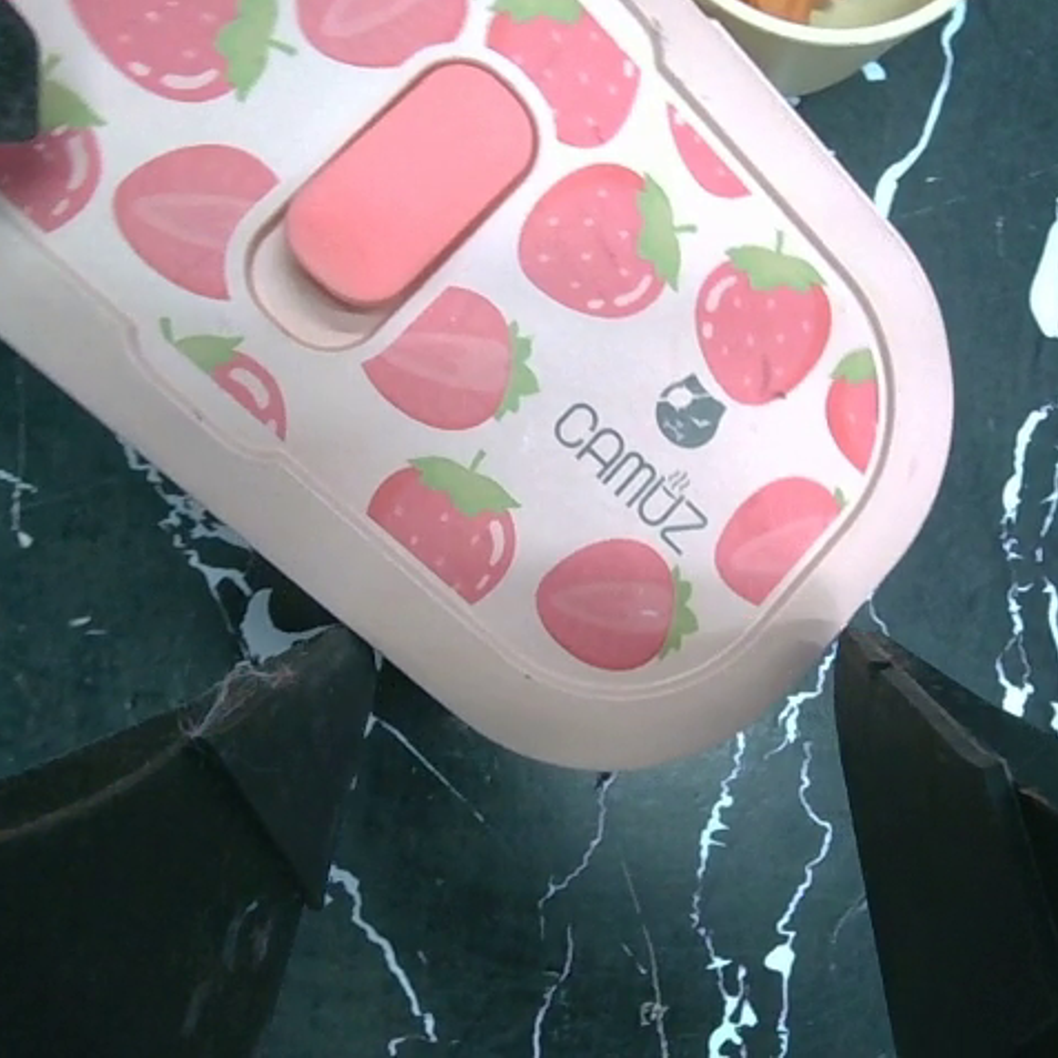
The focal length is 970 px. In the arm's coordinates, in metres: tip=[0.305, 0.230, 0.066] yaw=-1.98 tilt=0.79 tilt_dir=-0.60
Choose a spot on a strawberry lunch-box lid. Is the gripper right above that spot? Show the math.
Strawberry lunch-box lid: at (440, 253)
Spot straight below the gripper: (596, 649)
Error right in the image ≈ -0.023 m
Error up in the image ≈ 0.058 m
Image right, in the arm's axes = (cos(yaw), sin(yaw)) = (cos(-1.98), sin(-1.98)) = (-0.398, -0.917)
Image up, in the arm's axes = (-sin(yaw), cos(yaw)) = (0.917, -0.398)
Move = error right × image right + error up × image up = -0.023 × (-0.398, -0.917) + 0.058 × (0.917, -0.398) = (0.062, -0.002) m
New position = tip + move = (0.305, 0.230) + (0.062, -0.002) = (0.367, 0.228) m
Distance to move = √(0.062² + (-0.002)²) = 0.062 m
Lined up (within 0.02 m)? 0.062 ≥ 0.02, so no
